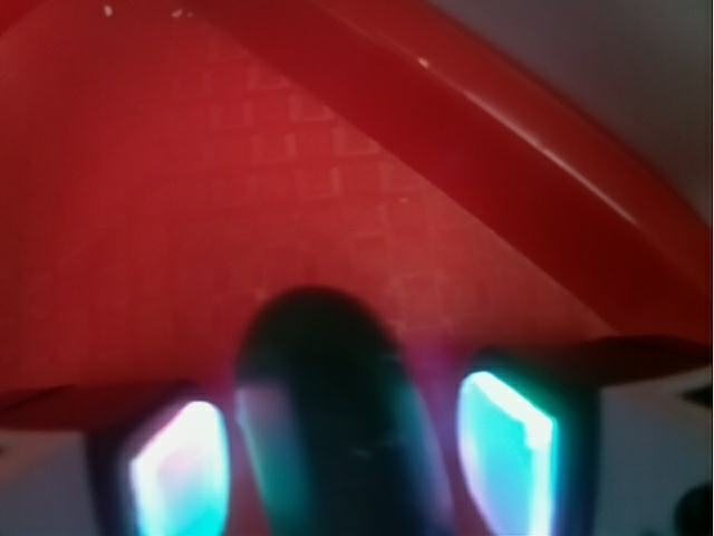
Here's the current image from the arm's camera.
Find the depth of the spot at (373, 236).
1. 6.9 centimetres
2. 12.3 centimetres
1. 6.9 centimetres
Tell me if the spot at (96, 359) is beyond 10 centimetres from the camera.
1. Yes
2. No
2. No
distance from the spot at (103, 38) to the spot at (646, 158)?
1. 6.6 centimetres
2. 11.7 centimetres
2. 11.7 centimetres
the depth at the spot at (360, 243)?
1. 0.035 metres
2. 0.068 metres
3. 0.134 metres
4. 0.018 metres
2. 0.068 metres
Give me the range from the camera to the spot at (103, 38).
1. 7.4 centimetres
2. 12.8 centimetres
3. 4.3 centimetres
1. 7.4 centimetres
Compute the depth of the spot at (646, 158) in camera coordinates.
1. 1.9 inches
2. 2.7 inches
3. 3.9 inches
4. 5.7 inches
2. 2.7 inches
